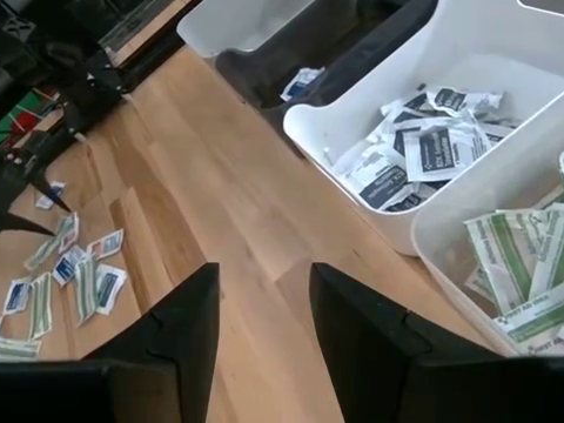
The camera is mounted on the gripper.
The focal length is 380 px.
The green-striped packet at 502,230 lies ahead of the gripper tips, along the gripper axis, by 10cm.
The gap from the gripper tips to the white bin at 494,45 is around 33cm.
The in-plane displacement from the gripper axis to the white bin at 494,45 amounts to 20cm to the right and 7cm up.
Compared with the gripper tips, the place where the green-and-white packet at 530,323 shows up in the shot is lower.
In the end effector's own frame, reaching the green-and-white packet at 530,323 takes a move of 15cm to the right, 7cm down and 7cm forward.
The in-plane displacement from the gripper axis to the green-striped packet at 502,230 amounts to 14cm to the right and 3cm down.
